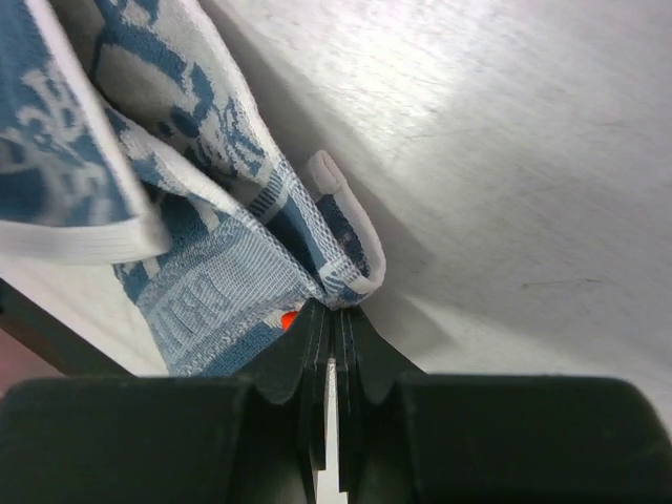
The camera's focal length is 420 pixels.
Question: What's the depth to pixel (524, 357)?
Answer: Its depth is about 14.5 cm.

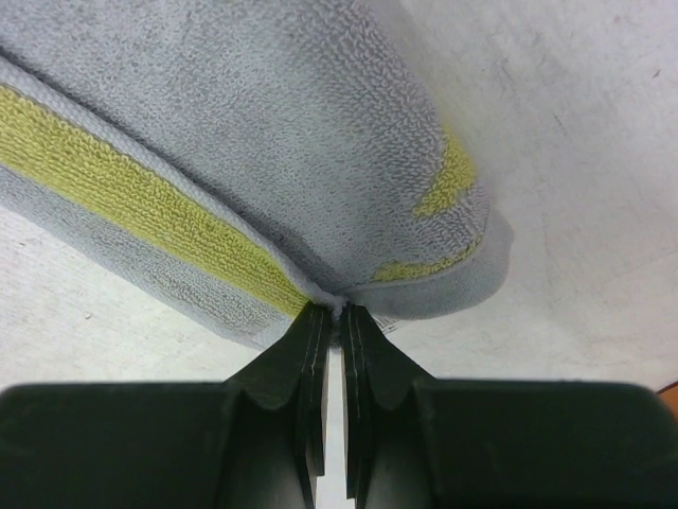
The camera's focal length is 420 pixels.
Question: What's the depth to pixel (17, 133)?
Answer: Its depth is about 12.1 cm.

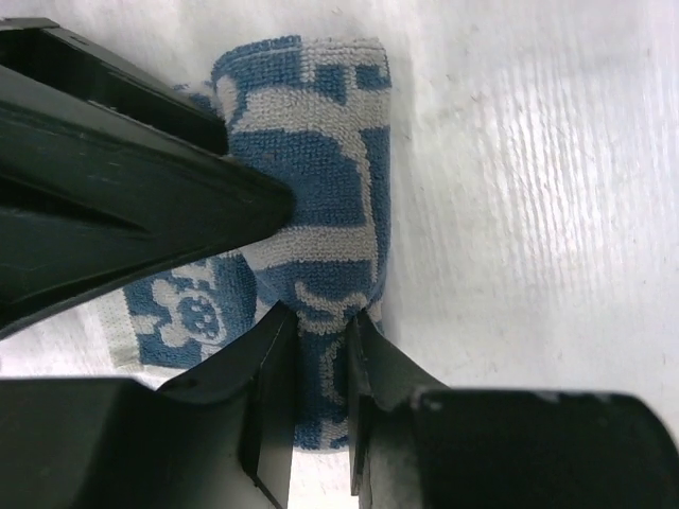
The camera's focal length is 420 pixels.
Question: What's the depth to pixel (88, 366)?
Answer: Its depth is about 21.0 cm.

